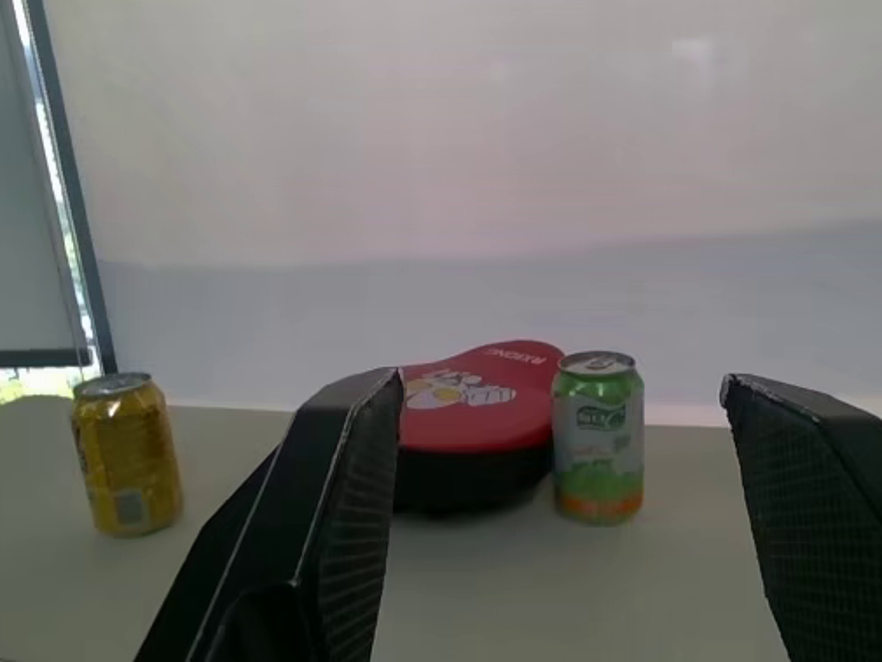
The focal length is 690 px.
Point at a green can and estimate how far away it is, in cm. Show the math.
Position in the image: (599, 386)
Edges: (598, 351), (598, 523)
Size in the image = 523 - 351 = 172 px
True size ≈ 11.9 cm
Depth = focal length × true size / size in the image = 690 × 11.9 / 172 = 47.7 cm
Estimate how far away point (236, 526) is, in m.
0.065
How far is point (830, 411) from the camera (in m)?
0.079
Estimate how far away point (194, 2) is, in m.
0.809
